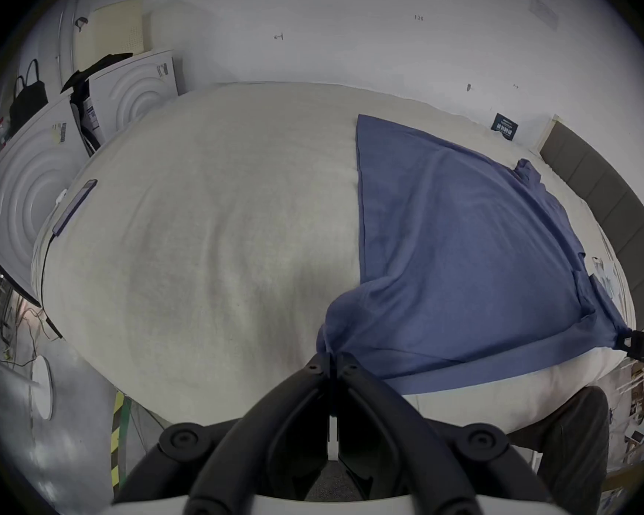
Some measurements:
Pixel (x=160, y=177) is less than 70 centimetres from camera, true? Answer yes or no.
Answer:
yes
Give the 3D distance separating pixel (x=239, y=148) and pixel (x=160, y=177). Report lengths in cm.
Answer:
Roughly 14.6 centimetres in a straight line.
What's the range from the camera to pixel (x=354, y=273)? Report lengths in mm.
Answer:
Depth: 192 millimetres.
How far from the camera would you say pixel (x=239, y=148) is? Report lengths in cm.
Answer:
I'd say 30.9 centimetres.
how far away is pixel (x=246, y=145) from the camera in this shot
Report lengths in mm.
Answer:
Roughly 316 millimetres from the viewpoint.
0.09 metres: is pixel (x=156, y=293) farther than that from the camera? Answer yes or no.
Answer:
yes
